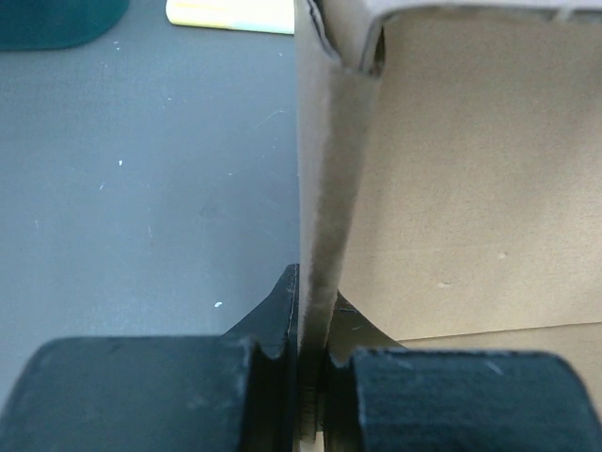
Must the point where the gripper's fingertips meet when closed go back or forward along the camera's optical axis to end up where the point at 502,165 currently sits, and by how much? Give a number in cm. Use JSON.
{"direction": "back", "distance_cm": 3.3}

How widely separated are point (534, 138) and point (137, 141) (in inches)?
8.36

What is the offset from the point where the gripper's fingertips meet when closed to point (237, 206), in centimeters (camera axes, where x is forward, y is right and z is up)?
(7.2, -4.2, 3.1)

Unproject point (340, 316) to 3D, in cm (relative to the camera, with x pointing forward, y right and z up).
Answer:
(9.1, 0.9, -2.2)

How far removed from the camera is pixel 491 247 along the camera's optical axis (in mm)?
147

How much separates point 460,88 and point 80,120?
22.9 centimetres

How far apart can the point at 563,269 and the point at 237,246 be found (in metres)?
0.165

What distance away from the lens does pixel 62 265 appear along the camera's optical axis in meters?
0.206

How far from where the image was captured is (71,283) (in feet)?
0.669

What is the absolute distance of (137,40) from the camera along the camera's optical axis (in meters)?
0.247

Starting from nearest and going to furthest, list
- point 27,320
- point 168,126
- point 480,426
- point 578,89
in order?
1. point 480,426
2. point 578,89
3. point 27,320
4. point 168,126

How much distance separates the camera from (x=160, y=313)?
0.664ft

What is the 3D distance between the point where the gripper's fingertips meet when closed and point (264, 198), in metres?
0.086

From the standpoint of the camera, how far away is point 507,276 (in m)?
0.165

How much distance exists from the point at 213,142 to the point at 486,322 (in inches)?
7.50

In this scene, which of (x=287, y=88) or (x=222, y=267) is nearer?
(x=222, y=267)

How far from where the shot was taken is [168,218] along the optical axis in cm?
21.7

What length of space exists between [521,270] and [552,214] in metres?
0.036

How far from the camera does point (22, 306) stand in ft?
0.654

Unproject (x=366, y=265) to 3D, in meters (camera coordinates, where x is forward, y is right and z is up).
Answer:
(0.148, 0.024, -0.015)

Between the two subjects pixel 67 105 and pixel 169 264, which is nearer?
pixel 169 264

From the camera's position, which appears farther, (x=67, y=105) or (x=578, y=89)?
(x=67, y=105)

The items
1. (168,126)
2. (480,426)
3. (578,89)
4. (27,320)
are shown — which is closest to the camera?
(480,426)

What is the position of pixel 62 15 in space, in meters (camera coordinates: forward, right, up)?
(0.247, -0.165, 0.143)

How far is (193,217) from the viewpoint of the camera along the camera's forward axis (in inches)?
8.56

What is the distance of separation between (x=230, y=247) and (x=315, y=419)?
0.138m

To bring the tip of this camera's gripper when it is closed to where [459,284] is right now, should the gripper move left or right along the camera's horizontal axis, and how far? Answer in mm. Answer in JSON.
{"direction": "right", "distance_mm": 69}
